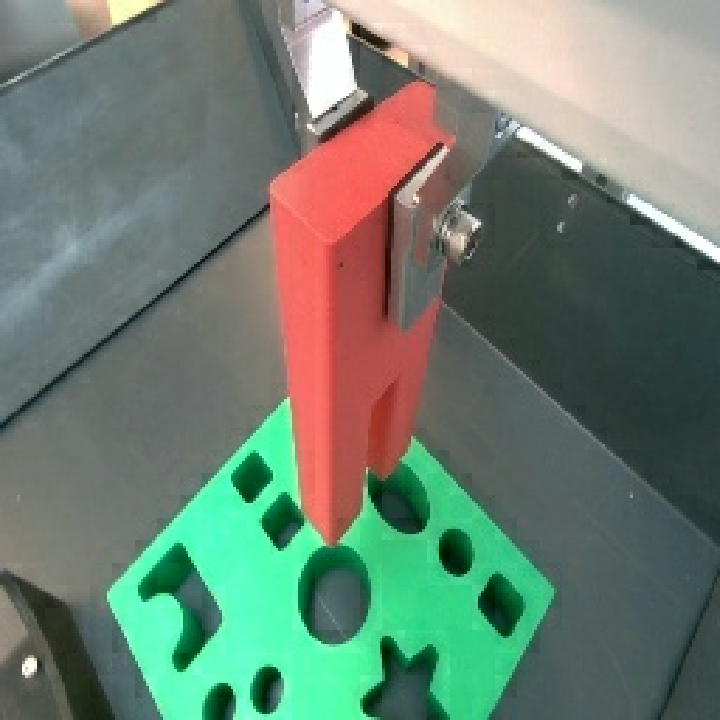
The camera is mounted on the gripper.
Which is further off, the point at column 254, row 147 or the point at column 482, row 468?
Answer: The point at column 254, row 147.
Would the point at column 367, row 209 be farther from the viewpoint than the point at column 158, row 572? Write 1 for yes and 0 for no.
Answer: 0
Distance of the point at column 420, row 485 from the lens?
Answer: 35.4 cm.
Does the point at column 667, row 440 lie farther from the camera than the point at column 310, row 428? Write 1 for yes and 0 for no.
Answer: 1
